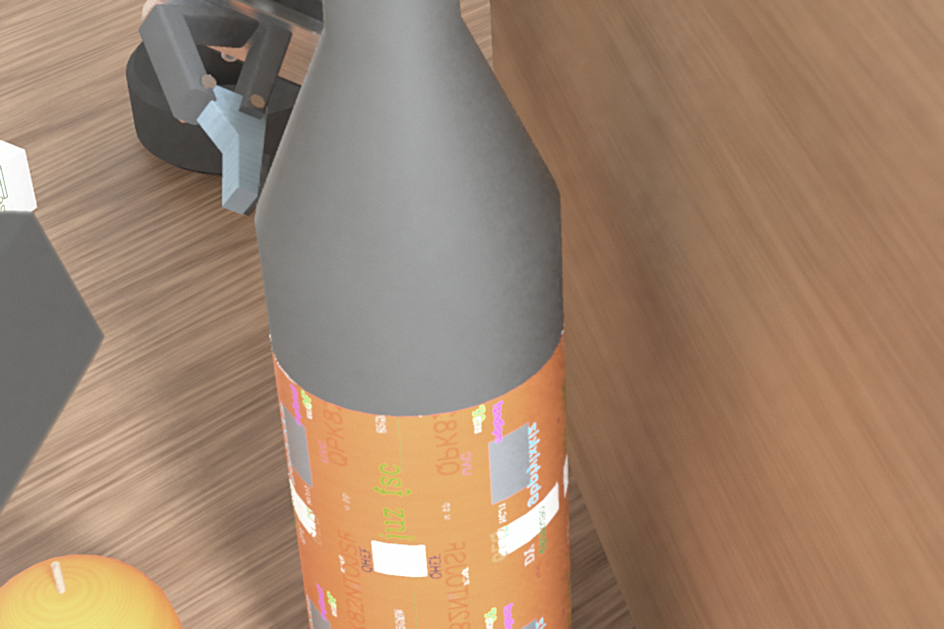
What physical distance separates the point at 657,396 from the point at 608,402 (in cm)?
6.5

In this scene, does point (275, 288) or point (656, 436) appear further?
point (656, 436)

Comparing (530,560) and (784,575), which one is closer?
(784,575)

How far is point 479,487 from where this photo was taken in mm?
499

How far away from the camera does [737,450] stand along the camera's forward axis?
0.47 meters

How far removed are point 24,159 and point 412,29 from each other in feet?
1.36

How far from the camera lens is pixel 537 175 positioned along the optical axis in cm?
47.7

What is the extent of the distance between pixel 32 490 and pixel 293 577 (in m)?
0.11

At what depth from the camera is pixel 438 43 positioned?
44.9cm

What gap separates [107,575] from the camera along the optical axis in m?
0.58

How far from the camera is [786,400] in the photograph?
0.43m

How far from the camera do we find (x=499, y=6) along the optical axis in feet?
2.21

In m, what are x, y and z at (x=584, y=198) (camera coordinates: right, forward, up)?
(0.034, 0.593, 0.035)

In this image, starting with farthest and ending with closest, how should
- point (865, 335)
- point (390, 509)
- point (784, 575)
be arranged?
point (390, 509) → point (784, 575) → point (865, 335)

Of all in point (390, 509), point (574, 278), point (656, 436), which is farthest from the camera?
point (574, 278)

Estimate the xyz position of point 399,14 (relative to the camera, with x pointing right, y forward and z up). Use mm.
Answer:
(-16, 441, 67)

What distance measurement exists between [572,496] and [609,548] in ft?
0.12

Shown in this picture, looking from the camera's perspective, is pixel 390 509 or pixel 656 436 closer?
pixel 390 509

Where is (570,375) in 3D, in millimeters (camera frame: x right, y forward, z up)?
(33, 661, -21)

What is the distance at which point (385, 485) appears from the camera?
19.53 inches

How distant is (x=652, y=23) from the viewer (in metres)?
0.48

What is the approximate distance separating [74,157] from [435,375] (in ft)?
1.43

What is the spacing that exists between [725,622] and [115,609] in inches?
6.93
